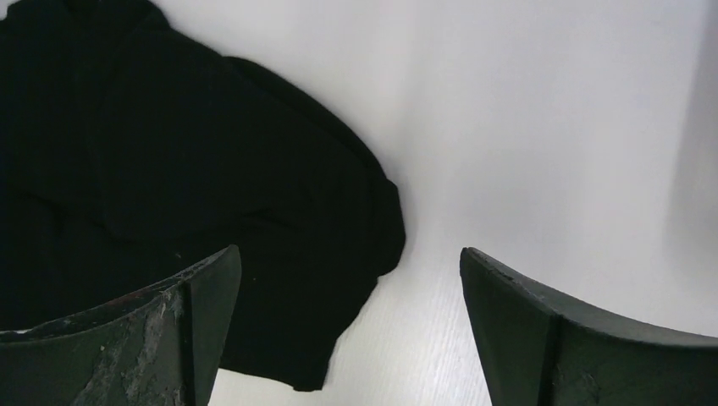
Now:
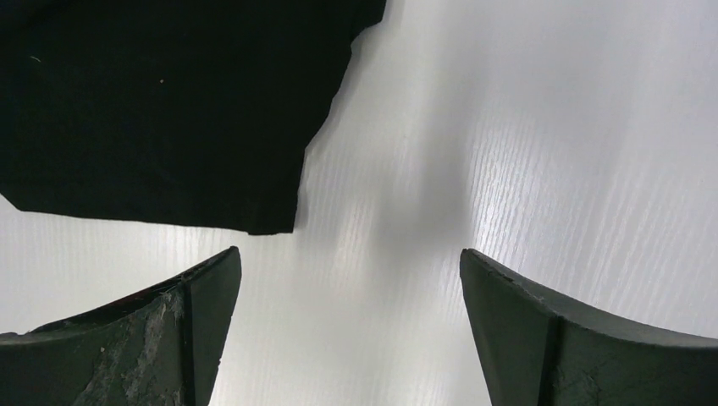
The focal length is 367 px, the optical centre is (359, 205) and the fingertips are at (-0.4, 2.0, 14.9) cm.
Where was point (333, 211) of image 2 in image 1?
[351, 380]
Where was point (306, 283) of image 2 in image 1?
out of view
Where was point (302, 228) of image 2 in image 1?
[328, 389]
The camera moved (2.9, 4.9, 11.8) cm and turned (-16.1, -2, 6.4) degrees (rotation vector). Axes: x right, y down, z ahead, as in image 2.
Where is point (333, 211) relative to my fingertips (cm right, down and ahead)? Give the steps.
In image 1: (351, 380)
Lens distortion: small
Without the rotation = (351, 380) rotated by (16.1, 2, -6.4) degrees = (376, 265)
Shift in y = 265 - 211 = 54 px
Pixels from centre = 265 - 205 = 60 px
Depth = (focal length * move down - pixels from centre * move ahead) / shift = (367 * 4.9 - 60 * 11.8) / 54 = (1798.3 - 708) / 54 = 1090.3 / 54 = 20.2 cm
Right of the camera = (x - centre x) * depth / focal length = (333 - 359) * 20.2 / 367 = -1.4 cm
Down from the camera = (y - centre y) * depth / focal length = (211 - 205) * 20.2 / 367 = 0.3 cm
Offset = (right, down, depth) - fingertips = (-1.4, 0.3, 20.2) - (-0.4, 2.0, 14.9) = (-1.0, -1.7, 5.3) cm
Between the fingers? no
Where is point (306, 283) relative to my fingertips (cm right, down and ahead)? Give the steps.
In image 1: out of view, so can't triangulate
Estimated depth: about 20.9 cm
Right of the camera = (x - centre x) * depth / focal length = (306 - 359) * 20.9 / 367 = -3.0 cm
Down from the camera = (y - centre y) * depth / focal length = (283 - 205) * 20.9 / 367 = 4.4 cm
Offset = (right, down, depth) - fingertips = (-3.0, 4.4, 20.9) - (-0.4, 2.0, 14.9) = (-2.6, 2.4, 6.0) cm
Between the fingers? no
